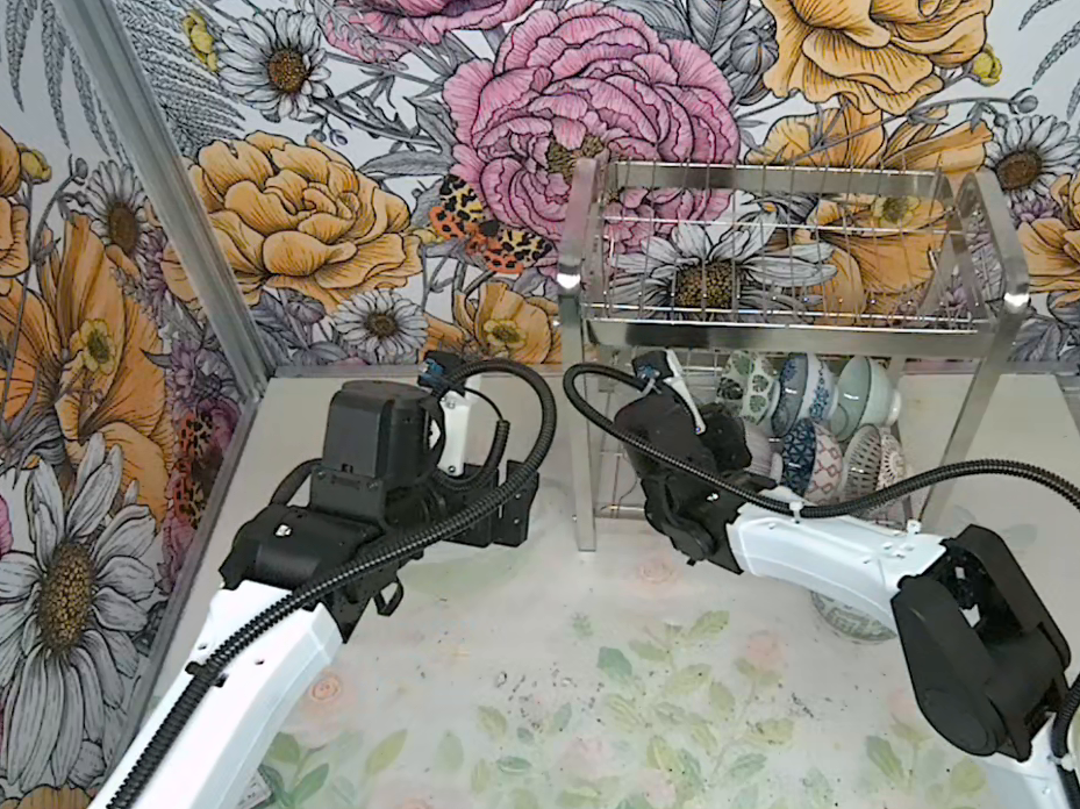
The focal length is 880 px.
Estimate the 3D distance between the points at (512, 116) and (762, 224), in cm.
32.5
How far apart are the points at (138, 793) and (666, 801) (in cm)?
54.0
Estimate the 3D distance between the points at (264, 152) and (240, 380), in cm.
34.4
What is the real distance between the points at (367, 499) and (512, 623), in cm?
45.5
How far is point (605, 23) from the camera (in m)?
0.908
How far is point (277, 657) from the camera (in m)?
0.474
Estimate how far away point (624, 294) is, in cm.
116.6
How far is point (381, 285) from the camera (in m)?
1.149
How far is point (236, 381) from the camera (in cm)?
121.0
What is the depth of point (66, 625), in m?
0.857
